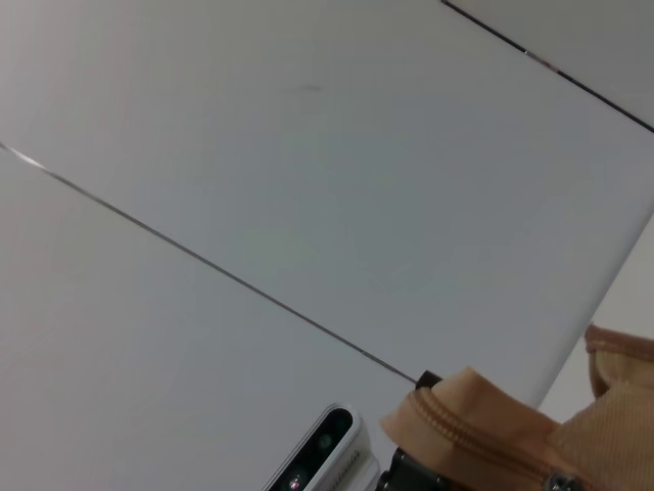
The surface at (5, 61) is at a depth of 0.71 m.
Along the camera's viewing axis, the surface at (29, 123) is 0.71 m out.
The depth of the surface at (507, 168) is 0.74 m.
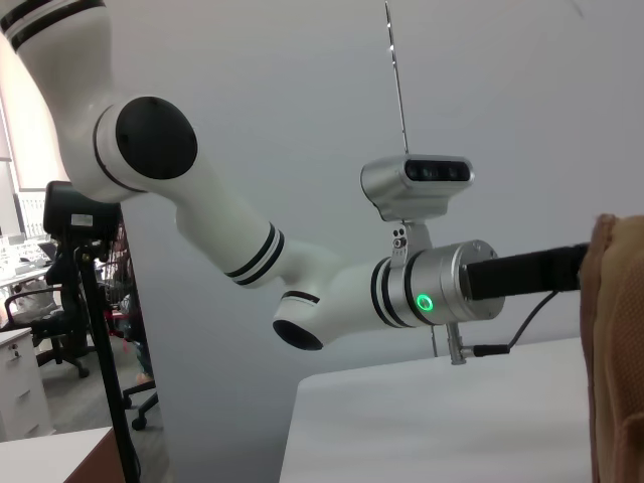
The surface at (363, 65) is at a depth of 0.79 m.
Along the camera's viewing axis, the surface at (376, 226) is 0.82 m out.
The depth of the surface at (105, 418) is 2.76 m.
